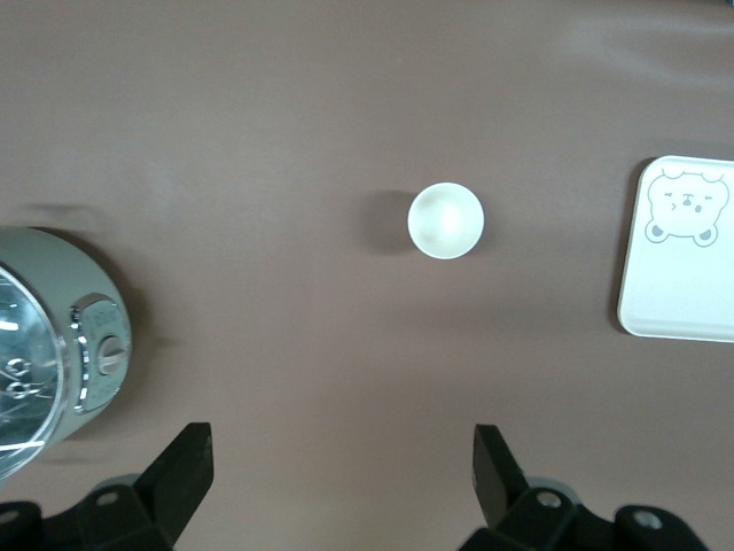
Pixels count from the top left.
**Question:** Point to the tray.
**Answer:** (x=686, y=288)

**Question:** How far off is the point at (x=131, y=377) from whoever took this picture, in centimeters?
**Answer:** 54.9 centimeters

